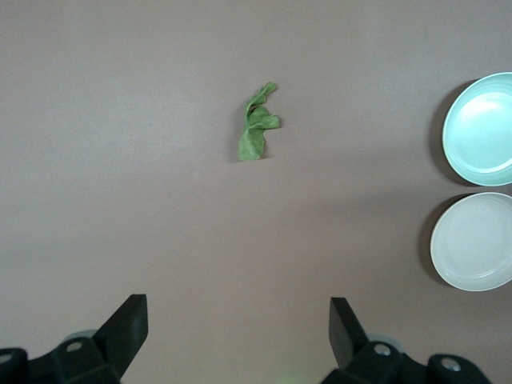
(1) Could you tell me the side and height adjustment to line the gripper up with the wrinkly green lettuce? Use cm. Answer in JSON. Positive means right and up.
Solution: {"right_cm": 1, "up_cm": 16}
(2) Camera-to-wrinkly green lettuce range? Use cm. Answer in JSON.
Solution: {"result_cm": 54}
